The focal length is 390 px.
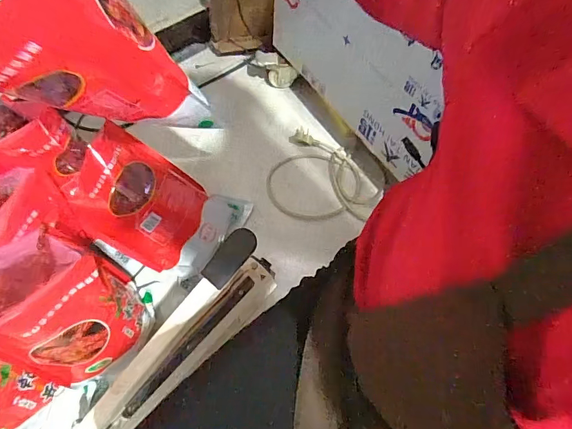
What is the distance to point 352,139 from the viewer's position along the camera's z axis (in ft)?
2.987

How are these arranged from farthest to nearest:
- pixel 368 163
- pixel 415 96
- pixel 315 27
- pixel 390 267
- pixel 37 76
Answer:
pixel 368 163, pixel 315 27, pixel 415 96, pixel 37 76, pixel 390 267

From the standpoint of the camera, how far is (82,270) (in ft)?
1.502

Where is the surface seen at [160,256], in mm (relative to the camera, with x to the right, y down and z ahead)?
(-221, 73, 674)

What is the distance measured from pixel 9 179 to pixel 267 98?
63.7 centimetres

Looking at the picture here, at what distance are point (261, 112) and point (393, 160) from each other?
1.247ft

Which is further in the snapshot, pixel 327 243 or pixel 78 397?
pixel 327 243

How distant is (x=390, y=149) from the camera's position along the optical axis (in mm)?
748

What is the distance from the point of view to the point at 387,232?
1.189 ft

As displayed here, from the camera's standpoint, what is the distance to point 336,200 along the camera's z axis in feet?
2.795

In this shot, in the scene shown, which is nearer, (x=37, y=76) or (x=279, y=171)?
(x=37, y=76)

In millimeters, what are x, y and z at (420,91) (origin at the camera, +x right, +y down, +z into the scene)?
(210, -193, 613)

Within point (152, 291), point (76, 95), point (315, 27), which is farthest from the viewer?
point (315, 27)

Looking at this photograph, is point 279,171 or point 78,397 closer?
point 78,397

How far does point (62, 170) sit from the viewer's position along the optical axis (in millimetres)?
597

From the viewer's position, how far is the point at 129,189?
634 mm

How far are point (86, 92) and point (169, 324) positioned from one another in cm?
31.7

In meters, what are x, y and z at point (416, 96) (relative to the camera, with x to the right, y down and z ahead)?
(0.207, -0.187, 0.624)

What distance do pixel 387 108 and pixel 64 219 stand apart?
0.571 meters

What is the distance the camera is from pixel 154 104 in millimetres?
474

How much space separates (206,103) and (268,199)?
1.119 ft

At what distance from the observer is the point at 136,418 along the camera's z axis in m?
0.577

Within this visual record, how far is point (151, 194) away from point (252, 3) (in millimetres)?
522
